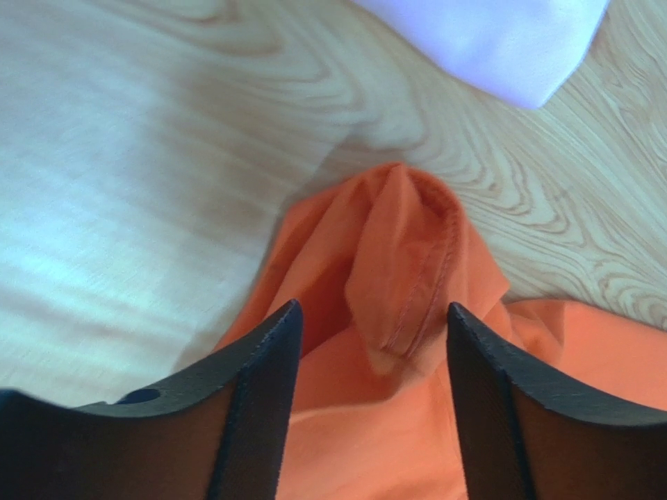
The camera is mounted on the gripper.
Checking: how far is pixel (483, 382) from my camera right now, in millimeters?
96mm.
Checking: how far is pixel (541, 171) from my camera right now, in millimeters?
211mm.
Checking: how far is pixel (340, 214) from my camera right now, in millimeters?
172mm.
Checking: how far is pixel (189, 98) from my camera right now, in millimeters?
159mm.
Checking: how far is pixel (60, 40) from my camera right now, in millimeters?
144mm.
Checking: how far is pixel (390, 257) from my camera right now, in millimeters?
149mm.
